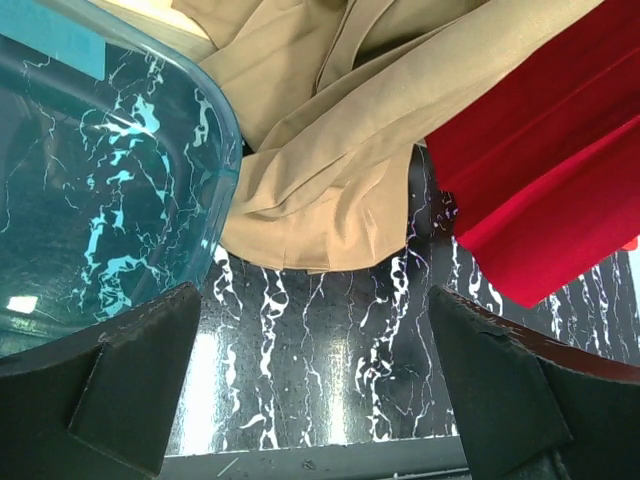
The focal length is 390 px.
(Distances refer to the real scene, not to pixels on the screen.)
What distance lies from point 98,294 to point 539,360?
1.064 ft

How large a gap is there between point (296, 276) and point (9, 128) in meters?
0.27

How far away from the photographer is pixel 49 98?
324mm

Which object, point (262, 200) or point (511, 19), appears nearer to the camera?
point (511, 19)

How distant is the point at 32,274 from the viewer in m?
0.29

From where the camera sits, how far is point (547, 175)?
332 millimetres

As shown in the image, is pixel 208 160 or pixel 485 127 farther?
pixel 485 127

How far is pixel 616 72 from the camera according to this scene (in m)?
0.31

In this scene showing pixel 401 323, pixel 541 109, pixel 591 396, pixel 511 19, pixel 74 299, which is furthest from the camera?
pixel 401 323

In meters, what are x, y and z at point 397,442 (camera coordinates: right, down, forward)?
(0.082, 0.216, 0.420)

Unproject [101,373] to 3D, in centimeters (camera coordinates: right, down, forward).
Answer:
(-4.7, 2.8, 8.3)

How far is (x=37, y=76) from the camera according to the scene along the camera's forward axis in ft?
1.06

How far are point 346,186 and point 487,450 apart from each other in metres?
0.33

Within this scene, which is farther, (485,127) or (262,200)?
(485,127)

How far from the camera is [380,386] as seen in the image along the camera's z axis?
0.42 metres

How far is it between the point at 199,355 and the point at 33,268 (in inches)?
5.73

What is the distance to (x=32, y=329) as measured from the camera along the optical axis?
0.942ft

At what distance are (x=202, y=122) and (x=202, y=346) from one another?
0.634ft

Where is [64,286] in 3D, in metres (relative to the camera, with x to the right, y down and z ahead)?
(-0.202, 0.034, 0.303)

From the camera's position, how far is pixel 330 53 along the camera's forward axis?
0.32m

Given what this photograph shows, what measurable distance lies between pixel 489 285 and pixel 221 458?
39.9cm

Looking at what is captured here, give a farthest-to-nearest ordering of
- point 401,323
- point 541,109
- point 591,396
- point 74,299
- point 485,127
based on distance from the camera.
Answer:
point 401,323
point 485,127
point 541,109
point 74,299
point 591,396

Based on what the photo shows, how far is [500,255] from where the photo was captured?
372 mm
